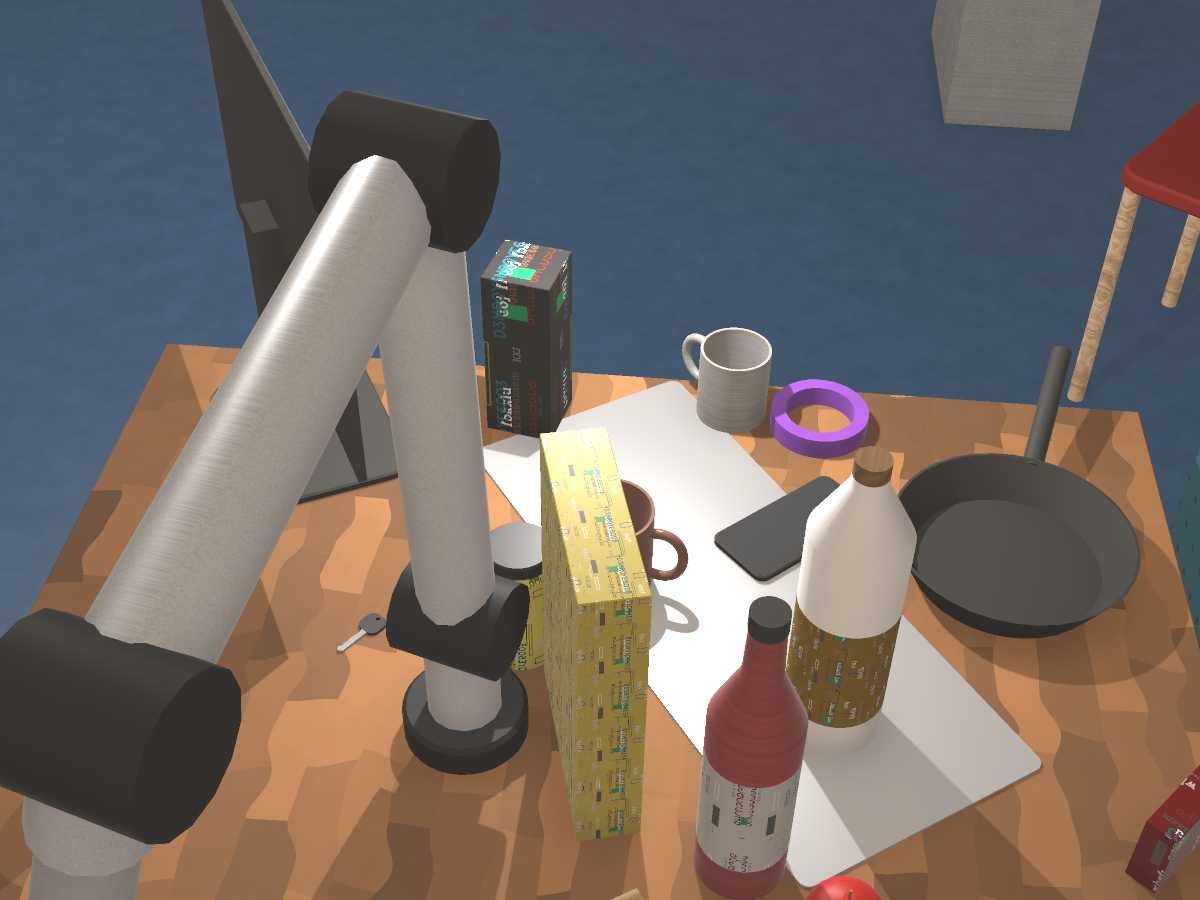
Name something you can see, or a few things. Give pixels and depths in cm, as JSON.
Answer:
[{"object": "key", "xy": [367, 627], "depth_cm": 144.8}, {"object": "bottle", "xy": [751, 764], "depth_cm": 111.6}]

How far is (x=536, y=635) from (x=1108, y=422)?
0.723m

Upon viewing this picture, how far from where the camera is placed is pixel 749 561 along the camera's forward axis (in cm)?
151.0

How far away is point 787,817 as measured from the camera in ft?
3.873

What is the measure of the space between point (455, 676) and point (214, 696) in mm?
577

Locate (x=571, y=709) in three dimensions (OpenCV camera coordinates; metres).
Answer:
(-0.022, 0.204, 1.203)

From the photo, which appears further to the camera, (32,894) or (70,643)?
(32,894)

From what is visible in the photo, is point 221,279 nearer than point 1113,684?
No

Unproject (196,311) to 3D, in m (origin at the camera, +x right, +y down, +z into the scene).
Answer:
(-0.760, -0.261, 2.878)

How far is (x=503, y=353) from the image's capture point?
1594 mm

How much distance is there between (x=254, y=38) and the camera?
12.207 ft

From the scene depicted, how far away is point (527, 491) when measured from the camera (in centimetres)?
159.4

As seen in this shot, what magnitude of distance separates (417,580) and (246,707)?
27.5 centimetres

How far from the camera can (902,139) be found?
11.133 feet

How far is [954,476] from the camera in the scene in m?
1.580

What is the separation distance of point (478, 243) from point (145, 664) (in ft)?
7.989

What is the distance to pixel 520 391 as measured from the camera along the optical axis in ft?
5.318

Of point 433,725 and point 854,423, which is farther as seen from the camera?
point 854,423
